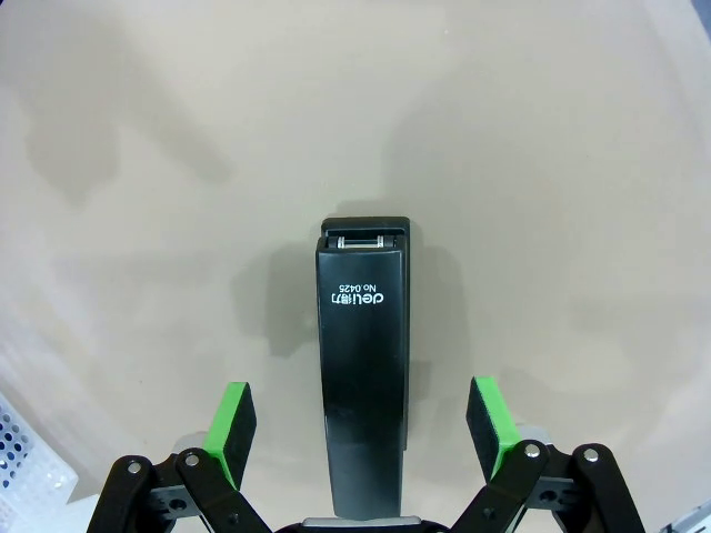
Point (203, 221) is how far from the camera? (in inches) 6.1
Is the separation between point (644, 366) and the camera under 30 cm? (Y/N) Y
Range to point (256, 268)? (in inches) 6.4
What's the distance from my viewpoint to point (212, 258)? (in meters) 0.162
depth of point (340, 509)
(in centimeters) 14.0
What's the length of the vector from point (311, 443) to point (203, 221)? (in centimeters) 12.7
